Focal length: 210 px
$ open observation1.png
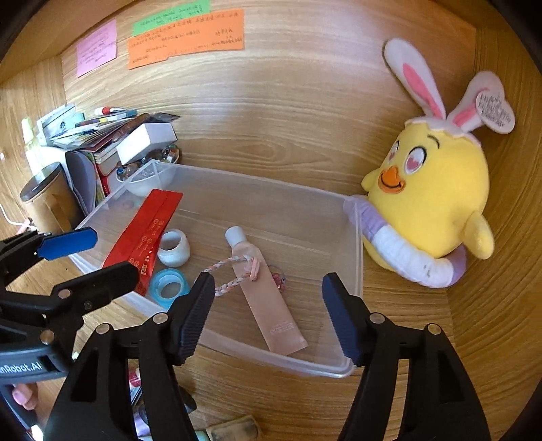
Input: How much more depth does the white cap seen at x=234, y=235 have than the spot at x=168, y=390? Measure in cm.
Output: 18.1 centimeters
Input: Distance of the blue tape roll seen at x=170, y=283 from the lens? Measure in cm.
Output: 18.7 centimeters
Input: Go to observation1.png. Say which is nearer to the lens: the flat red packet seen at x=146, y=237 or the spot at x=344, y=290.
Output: the spot at x=344, y=290
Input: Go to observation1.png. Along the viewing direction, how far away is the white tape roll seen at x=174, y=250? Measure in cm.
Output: 19.6 centimeters
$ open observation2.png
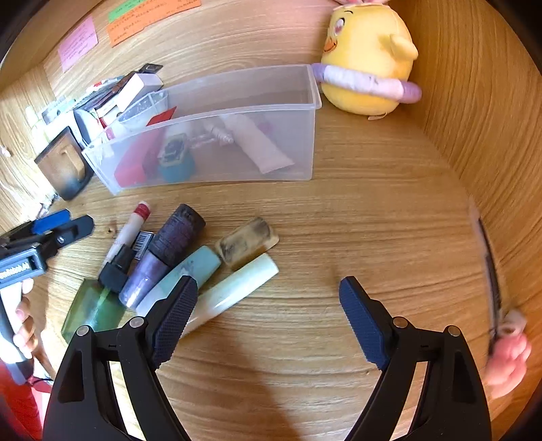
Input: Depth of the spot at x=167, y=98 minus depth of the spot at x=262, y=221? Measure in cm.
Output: 10.8 centimeters
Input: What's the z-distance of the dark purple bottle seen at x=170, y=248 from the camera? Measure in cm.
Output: 13.3 centimeters
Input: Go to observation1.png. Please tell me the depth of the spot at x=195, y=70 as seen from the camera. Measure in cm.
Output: 22.3 centimeters
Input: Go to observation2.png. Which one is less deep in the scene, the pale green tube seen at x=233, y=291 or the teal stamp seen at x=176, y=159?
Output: the pale green tube
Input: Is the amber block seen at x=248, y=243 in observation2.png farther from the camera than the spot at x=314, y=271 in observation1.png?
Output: no
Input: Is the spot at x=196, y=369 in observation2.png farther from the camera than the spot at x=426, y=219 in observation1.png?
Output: no
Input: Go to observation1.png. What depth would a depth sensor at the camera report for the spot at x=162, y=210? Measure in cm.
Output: 20.6 centimeters
